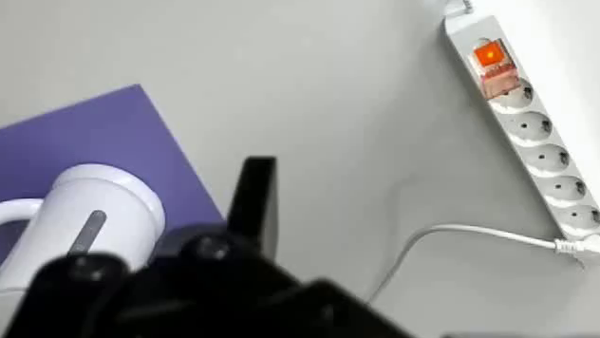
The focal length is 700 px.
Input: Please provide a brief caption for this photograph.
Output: Gripper above kettle and power strip
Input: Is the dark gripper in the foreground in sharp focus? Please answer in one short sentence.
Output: No, the dark gripper in the foreground appears blurred.
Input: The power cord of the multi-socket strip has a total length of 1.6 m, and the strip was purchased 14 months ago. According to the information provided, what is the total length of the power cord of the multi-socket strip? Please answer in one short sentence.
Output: The total length of the power cord is 1.6 m.
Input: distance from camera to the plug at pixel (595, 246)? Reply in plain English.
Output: I'd say 71.7 centimeters.
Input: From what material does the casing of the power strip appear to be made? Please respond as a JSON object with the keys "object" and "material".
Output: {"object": "power strip casing", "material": "plastic"}
